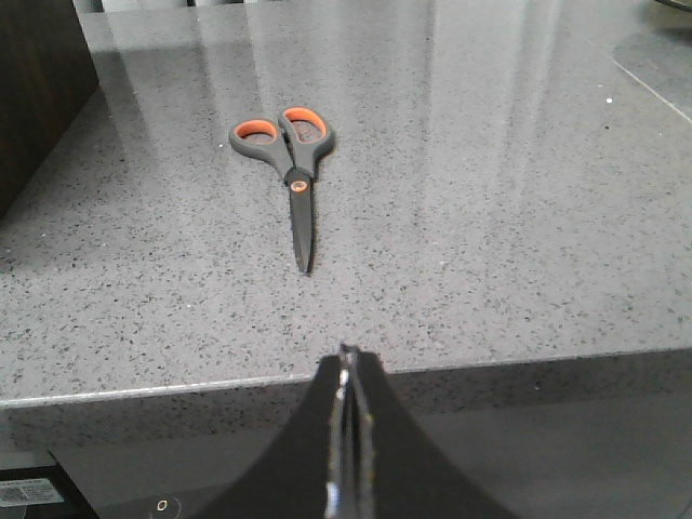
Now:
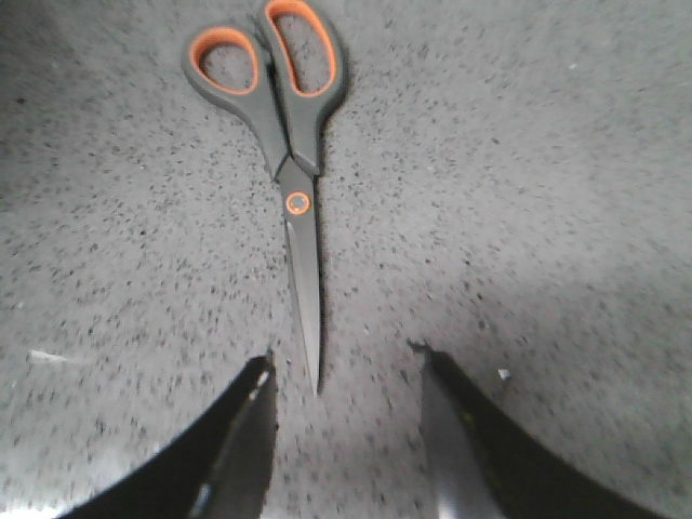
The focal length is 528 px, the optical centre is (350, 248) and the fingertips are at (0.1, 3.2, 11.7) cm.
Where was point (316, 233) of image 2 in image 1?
[310, 202]
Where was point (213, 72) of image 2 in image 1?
[248, 140]
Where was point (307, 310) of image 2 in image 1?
[302, 236]
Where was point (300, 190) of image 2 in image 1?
[301, 180]
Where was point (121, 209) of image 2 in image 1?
[181, 201]
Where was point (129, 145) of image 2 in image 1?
[189, 175]
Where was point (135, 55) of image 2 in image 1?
[199, 140]
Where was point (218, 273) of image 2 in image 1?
[243, 225]
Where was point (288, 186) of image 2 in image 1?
[292, 180]
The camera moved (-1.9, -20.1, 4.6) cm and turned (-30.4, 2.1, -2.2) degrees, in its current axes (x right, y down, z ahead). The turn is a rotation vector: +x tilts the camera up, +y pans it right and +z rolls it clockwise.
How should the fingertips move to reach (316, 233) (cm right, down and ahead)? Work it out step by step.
In image 1: (310, 202)
Lens distortion: small
With the camera's turn undone = (310, 202) rotated by (30.4, -2.1, 2.2) degrees = (287, -130)
Parallax in y = -130 − 233 = -363 px
Pixels from centre = -130 − 248 = -378 px
Depth = (focal length × move down − pixels from centre × move ahead) / parallax = (528 × (-20.1) − (-378) × 4.6) / (-363) = (-10612.8 − (-1738.8)) / (-363) = -8874 / (-363) = 24.4 cm
Right of the camera = (x − centre x) × depth / focal length = (316 − 350) × 24.4 / 528 = -1.6 cm
Down from the camera = (y − centre y) × depth / focal length = (233 − 248) × 24.4 / 528 = -0.7 cm
From the fingertips = (right, down, depth) − fingertips = (-1.6, -0.7, 24.4) − (0.1, 3.2, 11.7) = (-1.7, -3.9, 12.7) cm
Would closing now pinch that exact spot? no
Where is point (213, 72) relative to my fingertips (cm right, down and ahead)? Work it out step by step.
In image 1: (248, 140)
Lens distortion: small
With the camera's turn undone = (248, 140) rotated by (30.4, -2.1, 2.2) degrees = (203, -236)
Parallax in y = -236 − 72 = -308 px
Pixels from centre = -236 − 248 = -484 px
Depth = (focal length × move down − pixels from centre × move ahead) / parallax = (528 × (-20.1) − (-484) × 4.6) / (-308) = (-10612.8 − (-2226.4)) / (-308) = -8386.4 / (-308) = 27.2 cm
Right of the camera = (x − centre x) × depth / focal length = (213 − 350) × 27.2 / 528 = -7.1 cm
Down from the camera = (y − centre y) × depth / focal length = (72 − 248) × 27.2 / 528 = -9.1 cm
From the fingertips = (right, down, depth) − fingertips = (-7.1, -9.1, 27.2) − (0.1, 3.2, 11.7) = (-7.2, -12.3, 15.5) cm
Would closing now pinch that exact spot? no
